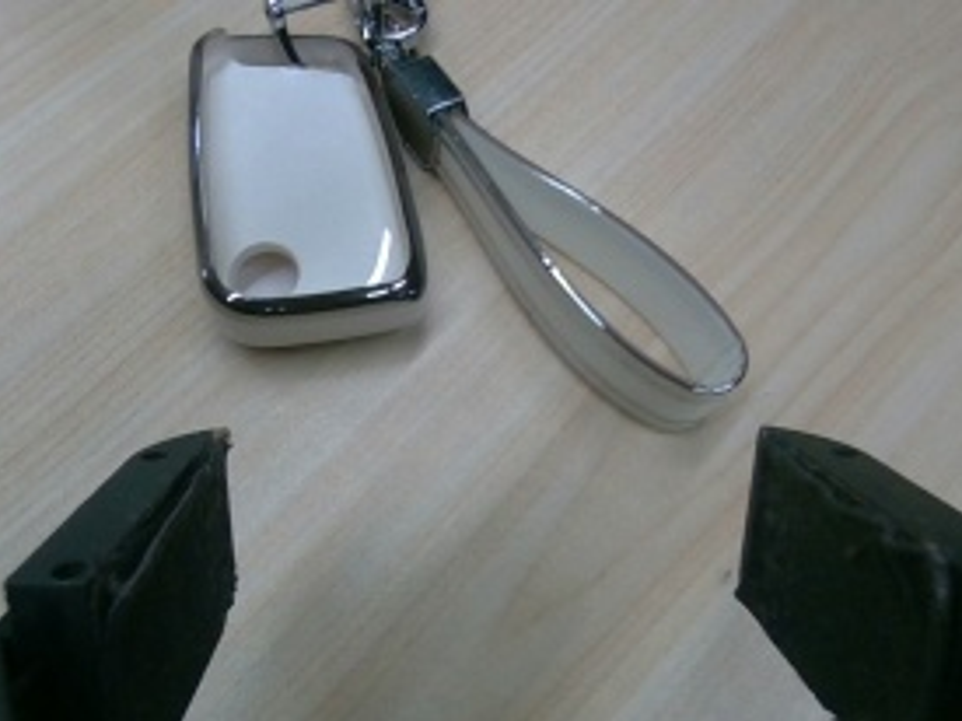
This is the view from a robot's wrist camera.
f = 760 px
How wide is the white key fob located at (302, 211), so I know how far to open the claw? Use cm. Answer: 3.9cm or so.
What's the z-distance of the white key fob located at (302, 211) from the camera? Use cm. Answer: Depth: 13.7cm.
